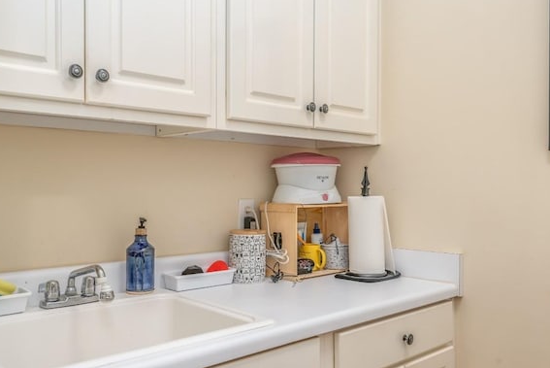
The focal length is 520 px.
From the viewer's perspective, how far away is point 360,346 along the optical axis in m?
1.40

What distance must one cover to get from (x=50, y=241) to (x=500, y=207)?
1384 mm

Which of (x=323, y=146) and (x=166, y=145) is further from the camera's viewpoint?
(x=323, y=146)

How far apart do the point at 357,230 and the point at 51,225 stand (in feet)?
3.30

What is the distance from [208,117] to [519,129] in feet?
3.24

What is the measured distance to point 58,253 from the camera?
1.44m

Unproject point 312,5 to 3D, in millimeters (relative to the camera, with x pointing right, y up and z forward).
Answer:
(125, 593, 1724)

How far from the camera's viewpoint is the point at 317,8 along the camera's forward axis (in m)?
1.73

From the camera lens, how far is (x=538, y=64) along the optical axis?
162 cm

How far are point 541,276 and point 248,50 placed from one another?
3.70 ft

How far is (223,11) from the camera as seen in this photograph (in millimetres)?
1473

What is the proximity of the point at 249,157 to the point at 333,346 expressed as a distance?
836mm

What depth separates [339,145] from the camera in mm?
2077

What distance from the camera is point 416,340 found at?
159cm

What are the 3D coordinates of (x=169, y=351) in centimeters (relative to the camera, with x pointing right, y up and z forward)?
(-21, -33, 101)

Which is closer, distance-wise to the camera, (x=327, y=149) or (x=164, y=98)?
(x=164, y=98)

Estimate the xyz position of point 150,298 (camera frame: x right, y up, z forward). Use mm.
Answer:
(-357, -329, 1475)

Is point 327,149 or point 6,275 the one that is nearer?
point 6,275

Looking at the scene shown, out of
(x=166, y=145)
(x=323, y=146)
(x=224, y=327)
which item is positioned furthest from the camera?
(x=323, y=146)

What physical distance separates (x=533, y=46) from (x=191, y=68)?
3.50ft

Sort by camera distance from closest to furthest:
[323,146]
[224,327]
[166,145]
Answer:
[224,327], [166,145], [323,146]

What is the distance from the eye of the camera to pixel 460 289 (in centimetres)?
177

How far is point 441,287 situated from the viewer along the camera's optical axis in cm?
171
